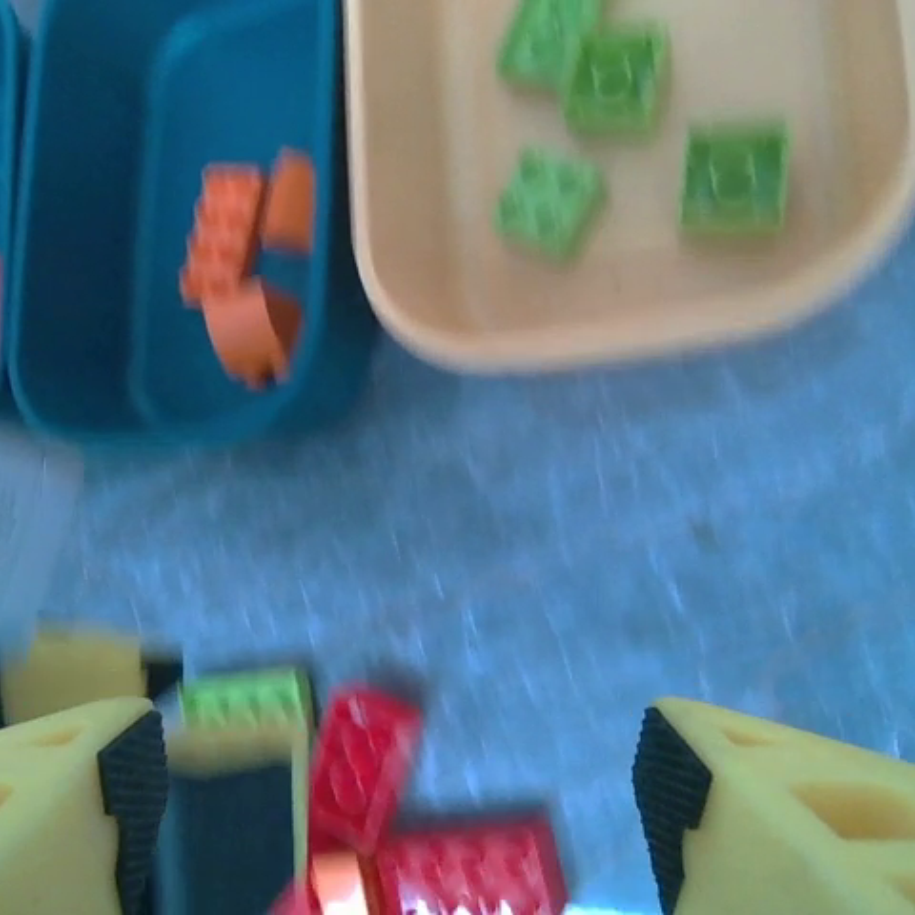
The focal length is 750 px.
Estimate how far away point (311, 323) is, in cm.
25.5
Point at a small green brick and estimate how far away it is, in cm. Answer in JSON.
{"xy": [548, 208], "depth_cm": 26.5}
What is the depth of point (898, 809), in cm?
6.7
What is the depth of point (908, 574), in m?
0.227
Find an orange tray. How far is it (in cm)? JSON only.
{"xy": [839, 67], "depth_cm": 24.1}
